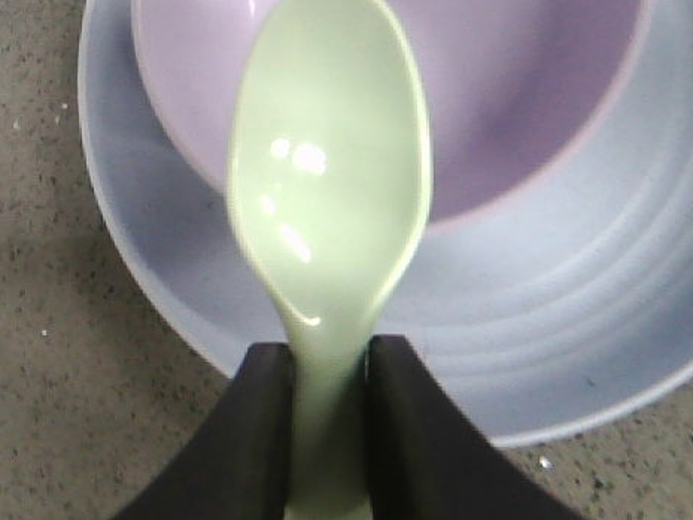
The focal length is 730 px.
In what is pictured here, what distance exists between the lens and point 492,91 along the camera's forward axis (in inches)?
8.55

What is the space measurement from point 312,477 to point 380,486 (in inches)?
0.57

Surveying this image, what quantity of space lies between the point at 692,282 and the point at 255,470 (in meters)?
0.154

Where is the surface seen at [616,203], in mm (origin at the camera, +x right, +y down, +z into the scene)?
(76, -16, 212)

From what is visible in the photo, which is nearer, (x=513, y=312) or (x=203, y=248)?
(x=513, y=312)

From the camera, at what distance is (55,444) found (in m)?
0.268

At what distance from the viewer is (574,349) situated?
201 millimetres

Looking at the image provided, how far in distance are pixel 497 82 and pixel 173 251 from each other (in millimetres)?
113

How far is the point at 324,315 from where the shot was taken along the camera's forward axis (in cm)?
12.0

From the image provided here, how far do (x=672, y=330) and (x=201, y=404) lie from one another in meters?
0.149

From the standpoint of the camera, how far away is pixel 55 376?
0.879ft

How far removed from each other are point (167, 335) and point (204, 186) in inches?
2.15

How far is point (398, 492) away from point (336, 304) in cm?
3.7

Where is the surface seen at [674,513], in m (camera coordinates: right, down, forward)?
(0.094, 0.072, 0.223)

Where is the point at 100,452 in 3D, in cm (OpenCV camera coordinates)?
(-8.6, 6.7, 26.4)

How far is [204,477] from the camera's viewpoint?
0.080m

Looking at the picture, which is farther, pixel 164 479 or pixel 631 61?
pixel 631 61

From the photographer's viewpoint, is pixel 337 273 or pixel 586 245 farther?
pixel 586 245

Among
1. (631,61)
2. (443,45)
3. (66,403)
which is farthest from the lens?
(66,403)

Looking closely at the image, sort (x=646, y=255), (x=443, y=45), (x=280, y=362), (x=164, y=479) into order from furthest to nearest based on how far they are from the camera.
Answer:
(x=443, y=45) → (x=646, y=255) → (x=280, y=362) → (x=164, y=479)

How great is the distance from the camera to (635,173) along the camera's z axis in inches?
8.36

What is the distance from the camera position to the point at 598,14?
0.636ft

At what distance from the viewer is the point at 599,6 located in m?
0.194
